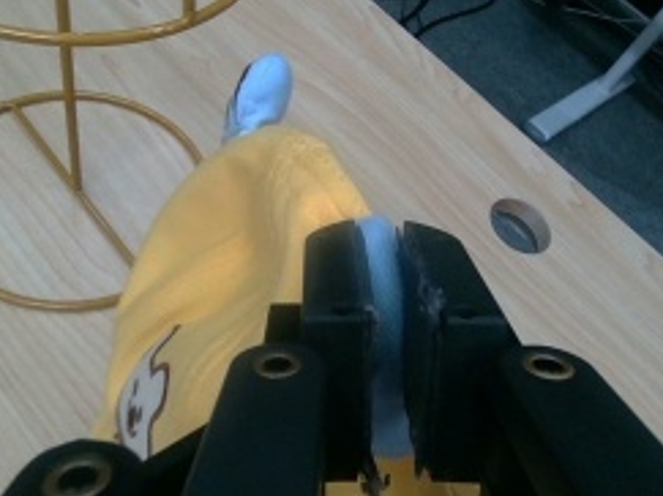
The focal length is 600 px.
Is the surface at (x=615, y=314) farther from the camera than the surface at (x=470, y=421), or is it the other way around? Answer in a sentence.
Comparing how far the surface at (x=615, y=314) and the surface at (x=470, y=421) are from the camera, the farther is the surface at (x=615, y=314).
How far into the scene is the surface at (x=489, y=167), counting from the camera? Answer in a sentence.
The z-distance from the camera to the surface at (x=489, y=167) is 18.3 in.
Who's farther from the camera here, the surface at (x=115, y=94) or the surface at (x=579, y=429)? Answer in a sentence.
Of the surface at (x=115, y=94) and the surface at (x=579, y=429), the one with the larger depth is the surface at (x=115, y=94).
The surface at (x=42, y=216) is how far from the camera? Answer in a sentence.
Seen from the camera, the surface at (x=42, y=216) lies at a depth of 13.2 in.
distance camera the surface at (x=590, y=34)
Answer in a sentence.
The distance between the camera and the surface at (x=590, y=34) comes out to 70.6 in.
